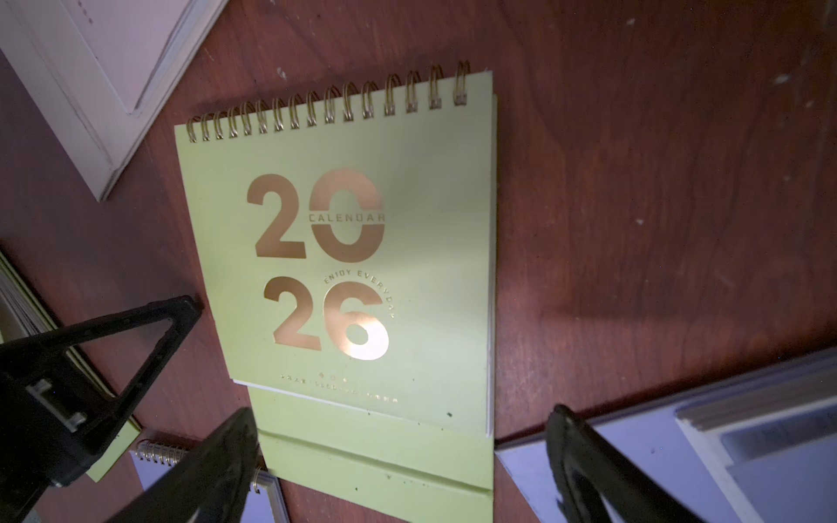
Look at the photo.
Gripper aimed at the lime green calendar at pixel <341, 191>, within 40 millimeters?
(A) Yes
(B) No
B
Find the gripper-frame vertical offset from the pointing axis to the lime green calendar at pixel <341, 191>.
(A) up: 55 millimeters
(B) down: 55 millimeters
A
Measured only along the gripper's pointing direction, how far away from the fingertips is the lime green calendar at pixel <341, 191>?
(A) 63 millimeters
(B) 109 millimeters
A
